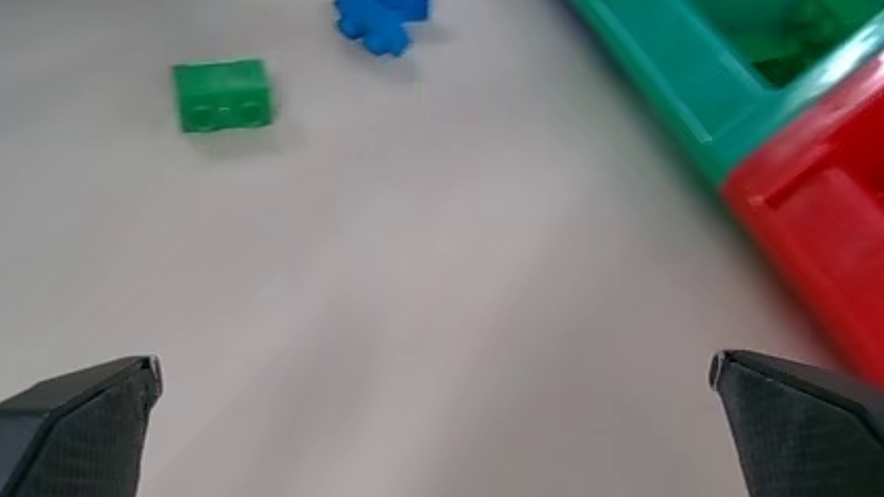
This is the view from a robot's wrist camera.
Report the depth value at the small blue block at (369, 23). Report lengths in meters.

The camera is 0.315 meters from the small blue block at (369, 23).

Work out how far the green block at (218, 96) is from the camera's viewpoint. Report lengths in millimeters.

Estimated at 268 millimeters.

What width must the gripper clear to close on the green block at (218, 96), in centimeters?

Best guess: 3.0 centimeters.

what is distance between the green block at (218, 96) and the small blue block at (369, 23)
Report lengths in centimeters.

Just about 7.8 centimeters.

